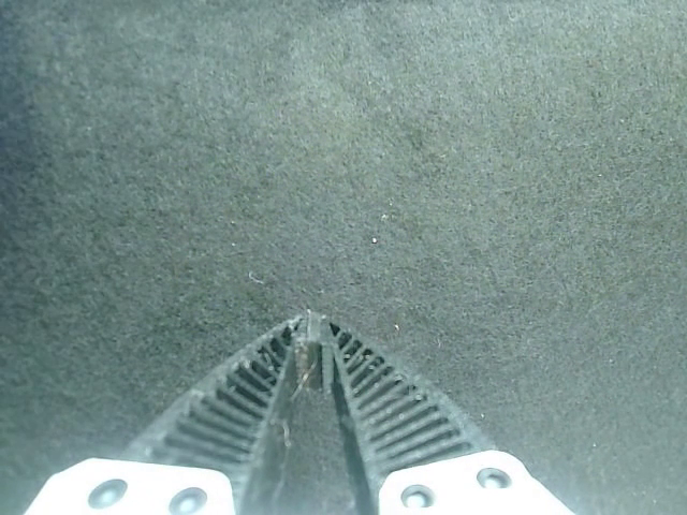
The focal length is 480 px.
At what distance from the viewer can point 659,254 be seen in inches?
6.06

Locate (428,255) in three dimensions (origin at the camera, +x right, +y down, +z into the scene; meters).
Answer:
(0.022, -0.001, 0.144)

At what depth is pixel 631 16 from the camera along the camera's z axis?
0.551 feet

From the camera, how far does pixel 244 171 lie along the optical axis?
142mm

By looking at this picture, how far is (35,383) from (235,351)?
52mm

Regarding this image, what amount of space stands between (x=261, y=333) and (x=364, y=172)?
2.22 inches

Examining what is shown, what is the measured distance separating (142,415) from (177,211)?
0.056 meters

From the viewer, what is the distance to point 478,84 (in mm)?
156

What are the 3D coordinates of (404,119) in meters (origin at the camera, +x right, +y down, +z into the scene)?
(0.016, -0.043, 0.151)

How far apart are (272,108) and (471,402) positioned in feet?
0.344

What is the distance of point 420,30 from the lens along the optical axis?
0.157 m

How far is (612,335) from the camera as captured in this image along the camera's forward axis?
5.80 inches

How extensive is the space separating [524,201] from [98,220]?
126mm

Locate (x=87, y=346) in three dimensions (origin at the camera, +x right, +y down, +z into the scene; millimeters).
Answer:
(-71, 24, 130)

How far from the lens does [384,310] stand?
14.0 cm

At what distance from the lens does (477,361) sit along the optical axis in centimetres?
14.1

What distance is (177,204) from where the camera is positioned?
0.139 metres

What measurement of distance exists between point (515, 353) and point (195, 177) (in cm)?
10.7
